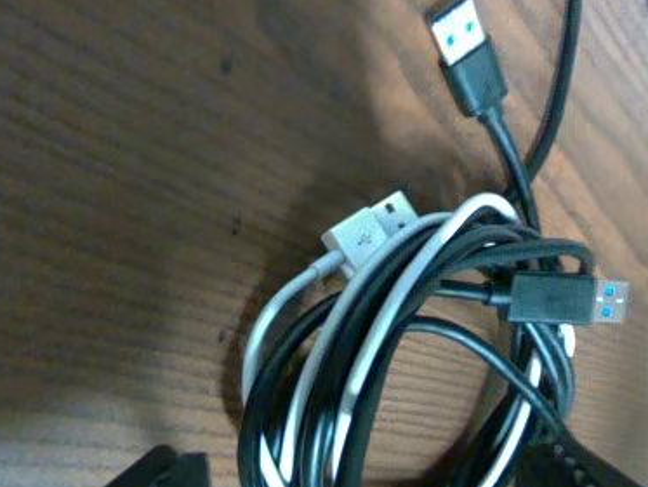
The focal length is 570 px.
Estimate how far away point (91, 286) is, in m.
0.107
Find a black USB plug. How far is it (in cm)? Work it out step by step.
Position in the image: (471, 68)
Edges: (447, 11), (490, 110)
Apparent size = √((490 - 447)² + (110 - 11)²) = 108 px
True size ≈ 3.0 cm
Depth = focal length · true size / apparent size = 570 · 3.0 / 108 = 15.8 cm
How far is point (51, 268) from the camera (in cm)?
10.2
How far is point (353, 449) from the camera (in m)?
0.112
